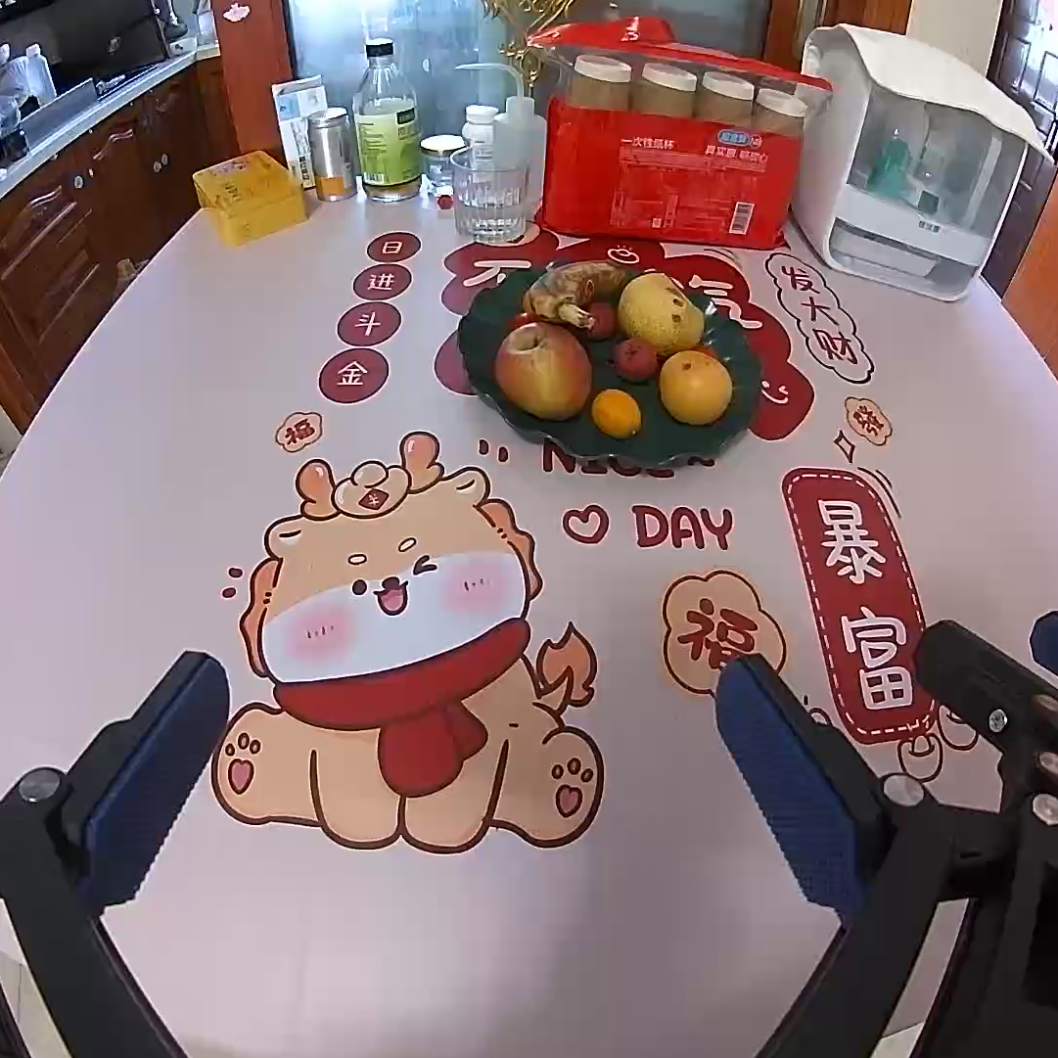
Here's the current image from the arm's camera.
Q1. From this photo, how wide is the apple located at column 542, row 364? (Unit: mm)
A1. 68 mm

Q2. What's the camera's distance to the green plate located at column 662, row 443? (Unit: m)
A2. 0.406 m

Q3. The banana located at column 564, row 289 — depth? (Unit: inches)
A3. 15.7 in

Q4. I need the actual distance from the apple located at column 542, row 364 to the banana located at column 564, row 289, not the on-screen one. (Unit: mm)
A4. 63 mm

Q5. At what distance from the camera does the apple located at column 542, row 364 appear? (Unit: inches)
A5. 15.1 in

